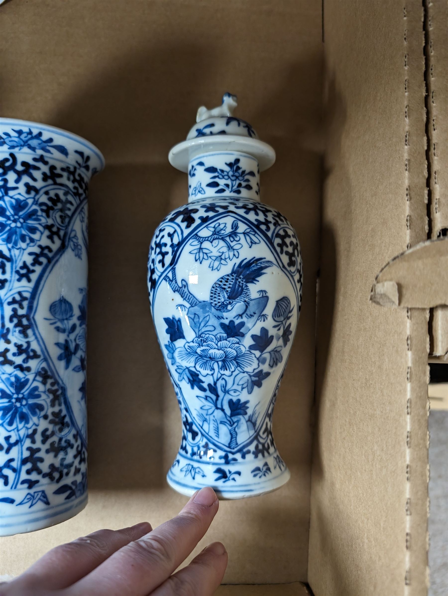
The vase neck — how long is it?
Approximately 4.6 cm
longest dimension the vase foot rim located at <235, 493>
Approximately 6.8 cm
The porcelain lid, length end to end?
Approximately 6.3 cm
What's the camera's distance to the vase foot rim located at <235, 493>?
Approximately 38.6 cm
